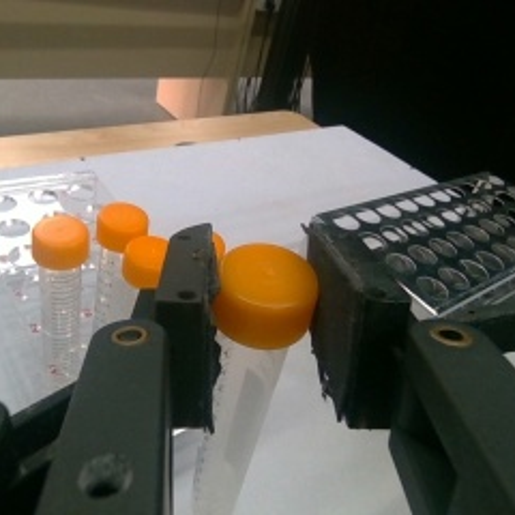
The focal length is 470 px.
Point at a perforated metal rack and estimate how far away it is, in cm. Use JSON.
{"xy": [473, 243], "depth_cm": 32.2}
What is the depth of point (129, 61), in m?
1.616
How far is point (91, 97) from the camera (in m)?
2.283
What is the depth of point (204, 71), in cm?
177.7
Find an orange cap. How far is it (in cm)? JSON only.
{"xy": [59, 232], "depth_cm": 17.1}
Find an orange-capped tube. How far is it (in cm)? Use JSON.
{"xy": [265, 303], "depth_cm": 9.4}
